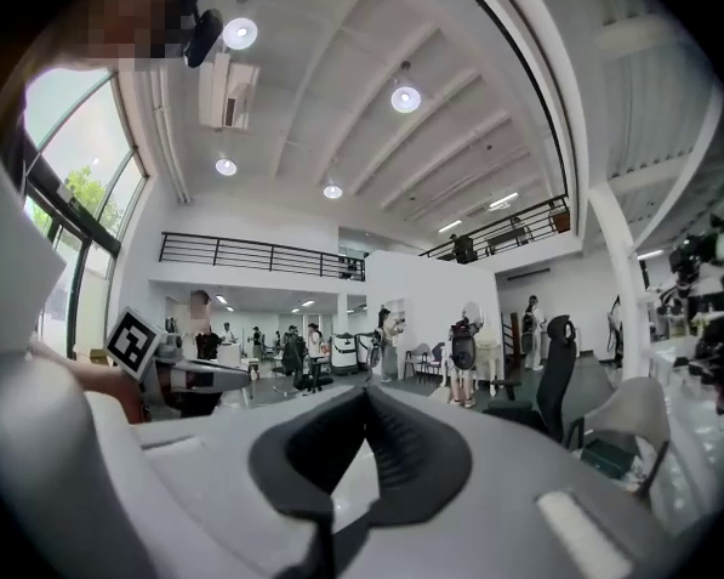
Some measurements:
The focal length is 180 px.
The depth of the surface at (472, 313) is 125 inches.
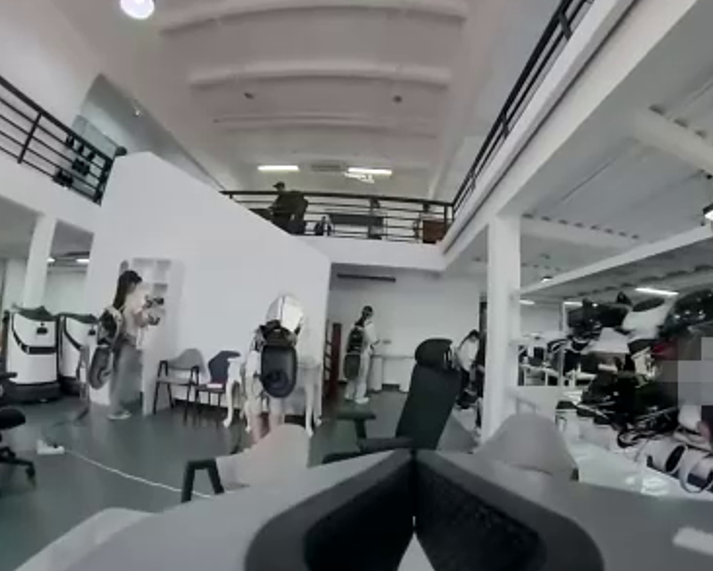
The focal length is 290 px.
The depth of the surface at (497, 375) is 94 inches.
